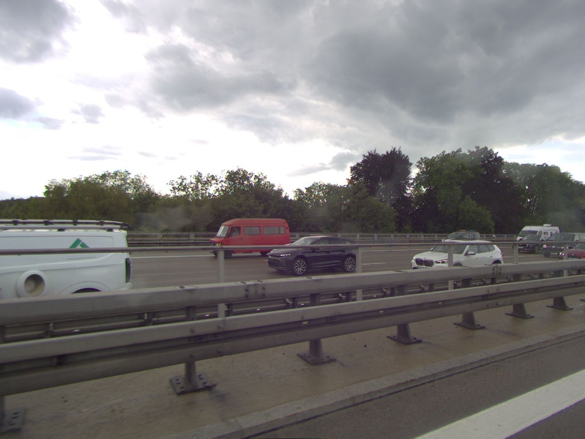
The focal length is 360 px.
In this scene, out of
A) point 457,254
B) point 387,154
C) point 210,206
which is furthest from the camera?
point 387,154

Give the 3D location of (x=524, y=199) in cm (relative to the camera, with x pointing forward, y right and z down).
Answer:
(8043, 5131, -429)

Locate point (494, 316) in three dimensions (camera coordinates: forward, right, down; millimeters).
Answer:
(5534, 3088, 1426)

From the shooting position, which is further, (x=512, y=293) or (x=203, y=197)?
(x=203, y=197)

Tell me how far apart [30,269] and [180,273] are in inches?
303

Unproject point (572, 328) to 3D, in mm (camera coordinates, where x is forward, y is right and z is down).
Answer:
(5064, 3904, 1462)

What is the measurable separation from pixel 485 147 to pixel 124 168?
68.7m

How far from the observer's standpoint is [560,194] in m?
77.0

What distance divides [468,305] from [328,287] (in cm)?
218

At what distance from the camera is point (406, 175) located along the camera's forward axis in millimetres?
77235

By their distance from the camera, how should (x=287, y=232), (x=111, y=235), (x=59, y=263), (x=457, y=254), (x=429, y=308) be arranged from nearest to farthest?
1. (x=429, y=308)
2. (x=59, y=263)
3. (x=111, y=235)
4. (x=457, y=254)
5. (x=287, y=232)

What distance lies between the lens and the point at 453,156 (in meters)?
63.5

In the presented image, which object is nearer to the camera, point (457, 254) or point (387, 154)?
point (457, 254)

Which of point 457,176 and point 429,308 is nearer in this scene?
point 429,308

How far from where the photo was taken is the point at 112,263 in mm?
7732

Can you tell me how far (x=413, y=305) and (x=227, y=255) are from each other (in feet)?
61.7

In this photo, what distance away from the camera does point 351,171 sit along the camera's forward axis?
3054 inches

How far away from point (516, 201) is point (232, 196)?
169 ft

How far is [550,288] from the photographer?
5.85 meters

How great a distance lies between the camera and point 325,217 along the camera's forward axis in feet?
165

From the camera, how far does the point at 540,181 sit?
243 feet

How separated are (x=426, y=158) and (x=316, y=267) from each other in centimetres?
5581

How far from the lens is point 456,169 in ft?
209
